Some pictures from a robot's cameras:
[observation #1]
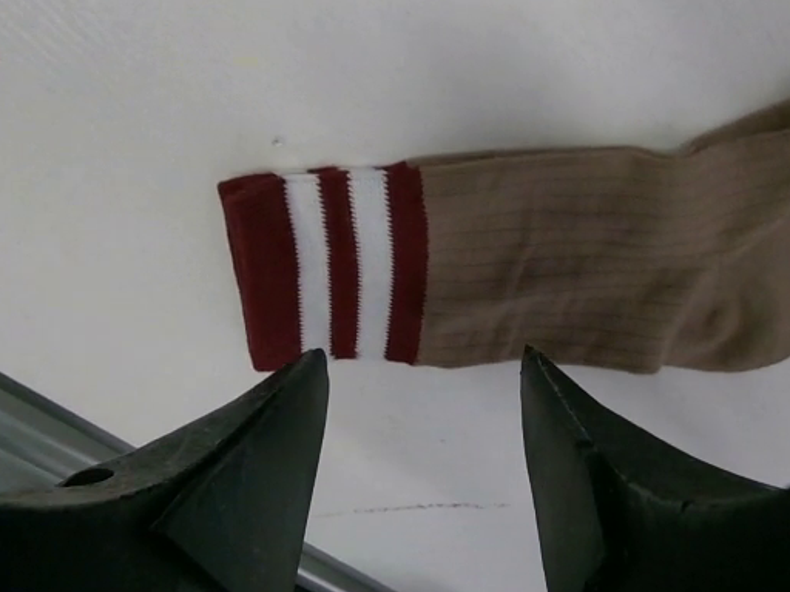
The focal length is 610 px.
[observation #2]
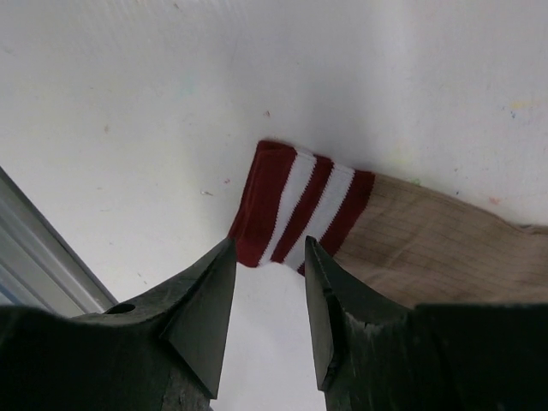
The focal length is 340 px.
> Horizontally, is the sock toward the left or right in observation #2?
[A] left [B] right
B
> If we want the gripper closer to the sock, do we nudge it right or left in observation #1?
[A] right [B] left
A
